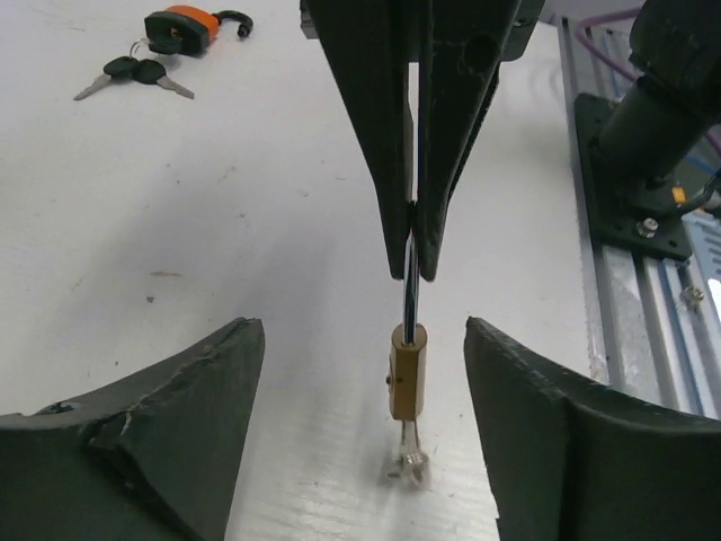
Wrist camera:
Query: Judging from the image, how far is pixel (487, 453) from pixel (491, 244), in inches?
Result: 7.2 inches
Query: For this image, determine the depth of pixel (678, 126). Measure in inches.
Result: 11.9 inches
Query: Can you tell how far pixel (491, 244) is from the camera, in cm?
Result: 28.4 centimetres
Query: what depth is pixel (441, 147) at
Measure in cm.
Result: 11.8 centimetres
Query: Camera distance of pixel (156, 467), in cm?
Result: 7.7 centimetres
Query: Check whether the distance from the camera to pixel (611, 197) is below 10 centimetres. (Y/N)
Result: N
